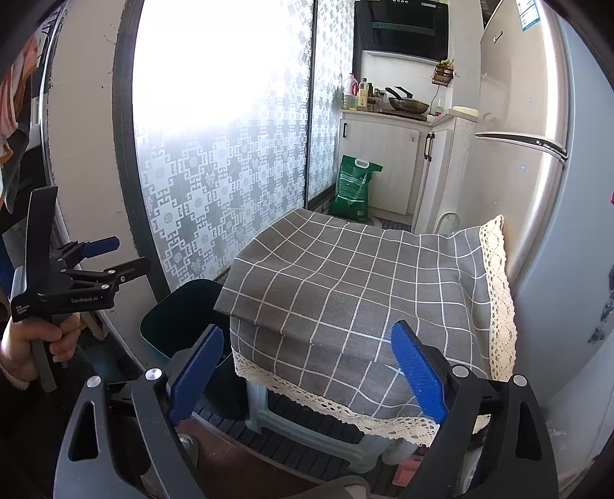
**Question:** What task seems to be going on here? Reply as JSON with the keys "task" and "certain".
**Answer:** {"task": "using hand-held grippers near a cloth-covered table, with no object being held in the jaws yet", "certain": false}

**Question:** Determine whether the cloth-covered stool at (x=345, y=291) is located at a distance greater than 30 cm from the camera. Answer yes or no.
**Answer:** No

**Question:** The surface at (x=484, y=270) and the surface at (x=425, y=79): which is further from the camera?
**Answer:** surface at (x=425, y=79)

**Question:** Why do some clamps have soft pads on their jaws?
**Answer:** Soft pads spread the pressure and help keep the clamp from marking or damaging the workpiece.

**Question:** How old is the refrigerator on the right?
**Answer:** The photo can't show how old the refrigerator is, so I can't tell.

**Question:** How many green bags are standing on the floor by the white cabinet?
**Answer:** There is one green bag by the white cabinet.

